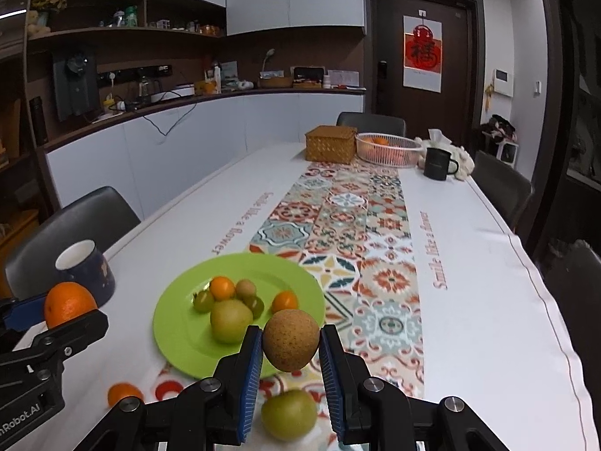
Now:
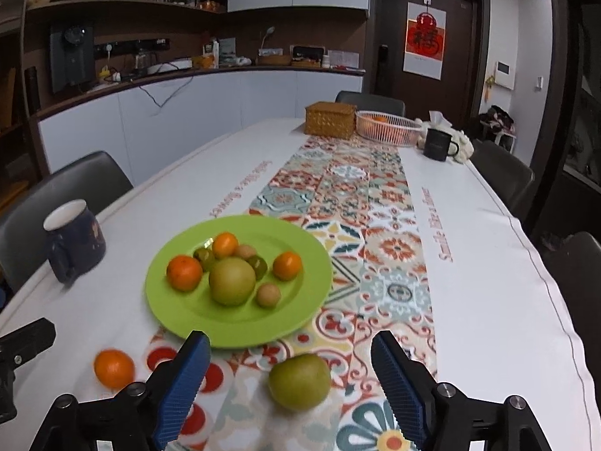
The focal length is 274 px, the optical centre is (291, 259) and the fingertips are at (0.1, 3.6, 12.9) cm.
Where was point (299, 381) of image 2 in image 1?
[287, 413]
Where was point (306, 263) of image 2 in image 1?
[301, 300]
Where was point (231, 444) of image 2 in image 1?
out of view
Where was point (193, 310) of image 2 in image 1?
[195, 347]
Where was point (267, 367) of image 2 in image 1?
[262, 400]
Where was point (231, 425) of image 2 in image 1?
out of view
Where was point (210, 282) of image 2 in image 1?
[211, 321]
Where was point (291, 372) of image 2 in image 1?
[281, 404]
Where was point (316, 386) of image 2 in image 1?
[302, 419]
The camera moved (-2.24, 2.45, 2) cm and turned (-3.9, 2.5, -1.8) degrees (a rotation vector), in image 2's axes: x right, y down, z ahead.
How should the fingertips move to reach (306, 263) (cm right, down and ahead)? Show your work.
In image 1: (301, 300)
Lens distortion: small
Without the rotation = (301, 300) rotated by (3.9, -2.5, 1.8) degrees = (288, 281)
Shift in x = 288 - 306 = -18 px
Pixels from centre = 288 - 291 = -3 px
Depth = (focal length * move right - pixels from centre * move ahead) / shift = (274 * (-2.24) - (-3) * 2) / (-18) = (-613.76 - (-6)) / (-18) = -607.76 / (-18) = 33.8 cm
Right of the camera: about 2.0 cm
Down from the camera: about 0.4 cm
From the fingertips = (right, down, depth) - fingertips = (2.0, 0.4, 33.8) - (0.1, 3.6, 12.9) = (1.9, -3.2, 20.9) cm
If I closed now, would that point be between the fingertips? no
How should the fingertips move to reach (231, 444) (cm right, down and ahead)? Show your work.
In image 1: out of view, so can't triangulate
Depth by eye: about 18.0 cm
Right of the camera: about -4.8 cm
Down from the camera: about 14.8 cm
From the fingertips = (right, down, depth) - fingertips = (-4.8, 14.8, 18.0) - (0.1, 3.6, 12.9) = (-4.9, 11.2, 5.1) cm
If I closed now, would that point be between the fingertips? no
